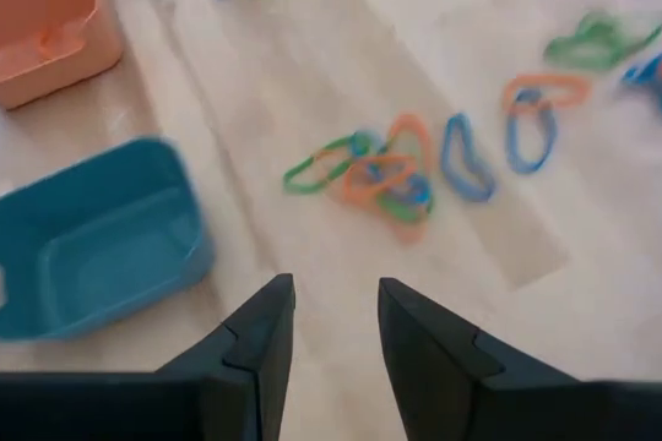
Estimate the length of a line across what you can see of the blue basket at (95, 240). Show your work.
Physical size ~ 10.9 cm
Opposite edges: (46, 179), (107, 322)
Size in the image = sqrt((107 - 46)**2 + (322 - 179)**2) = 155 px
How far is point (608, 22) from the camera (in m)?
0.350
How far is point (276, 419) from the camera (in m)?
0.079
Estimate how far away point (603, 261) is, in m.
0.269
